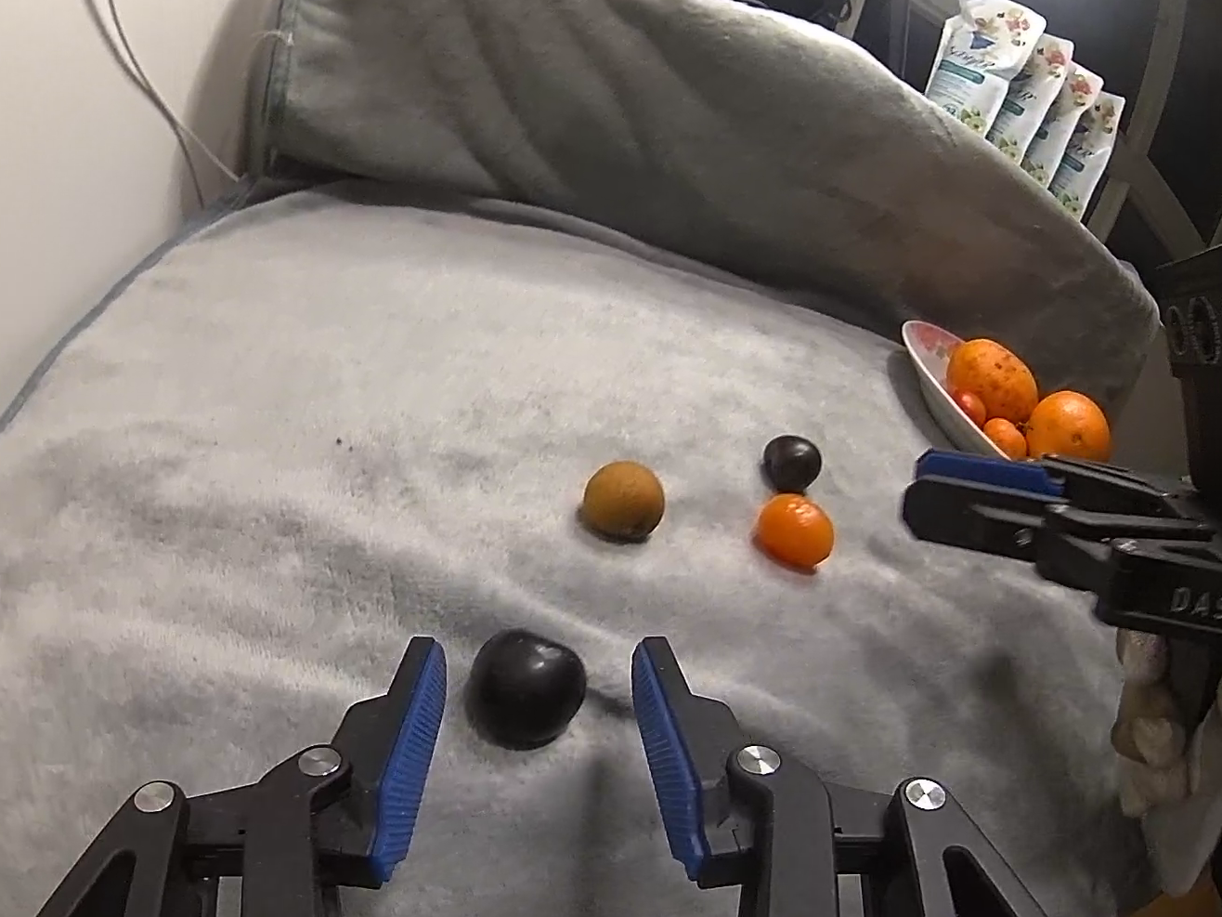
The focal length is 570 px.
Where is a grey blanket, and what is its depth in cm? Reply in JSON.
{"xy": [226, 465], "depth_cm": 16.2}
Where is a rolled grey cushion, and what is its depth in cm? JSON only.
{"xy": [643, 111], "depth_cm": 28.2}
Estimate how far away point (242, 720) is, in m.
0.113
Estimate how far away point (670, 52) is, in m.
0.252
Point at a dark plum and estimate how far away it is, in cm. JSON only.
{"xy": [527, 699], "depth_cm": 12.1}
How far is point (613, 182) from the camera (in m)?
0.324
